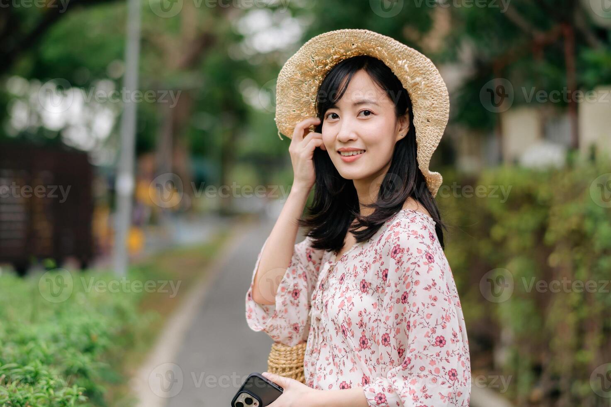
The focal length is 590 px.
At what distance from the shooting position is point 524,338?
5727 mm

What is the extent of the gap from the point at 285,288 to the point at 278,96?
729 mm

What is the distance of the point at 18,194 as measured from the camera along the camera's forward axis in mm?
10867

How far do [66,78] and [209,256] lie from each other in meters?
7.98

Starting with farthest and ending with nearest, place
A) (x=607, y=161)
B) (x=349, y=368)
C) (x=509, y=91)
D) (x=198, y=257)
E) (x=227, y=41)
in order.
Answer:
(x=198, y=257), (x=227, y=41), (x=509, y=91), (x=607, y=161), (x=349, y=368)

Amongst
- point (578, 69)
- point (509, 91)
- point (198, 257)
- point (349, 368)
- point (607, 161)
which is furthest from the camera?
point (198, 257)

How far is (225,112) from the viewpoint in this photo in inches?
1164

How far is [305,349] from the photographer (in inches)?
81.8

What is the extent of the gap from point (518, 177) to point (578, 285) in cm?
134

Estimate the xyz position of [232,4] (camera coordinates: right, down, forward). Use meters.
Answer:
(-1.66, -4.49, 13.40)

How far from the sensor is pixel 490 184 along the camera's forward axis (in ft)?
20.8

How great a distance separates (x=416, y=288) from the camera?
163 centimetres

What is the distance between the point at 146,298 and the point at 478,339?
633 cm

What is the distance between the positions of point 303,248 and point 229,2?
11.8m

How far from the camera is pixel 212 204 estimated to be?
55.0m

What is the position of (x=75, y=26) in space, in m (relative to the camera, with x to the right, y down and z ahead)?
(-4.92, -3.77, 12.70)

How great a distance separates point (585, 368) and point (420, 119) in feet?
11.9

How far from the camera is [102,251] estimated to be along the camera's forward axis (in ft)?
61.0

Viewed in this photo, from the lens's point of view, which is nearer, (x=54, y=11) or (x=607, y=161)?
(x=607, y=161)

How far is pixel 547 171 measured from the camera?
516 centimetres

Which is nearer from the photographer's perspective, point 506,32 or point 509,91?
point 506,32

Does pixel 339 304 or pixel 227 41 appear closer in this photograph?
pixel 339 304

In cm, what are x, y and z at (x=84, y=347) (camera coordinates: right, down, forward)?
(-119, 77, 319)
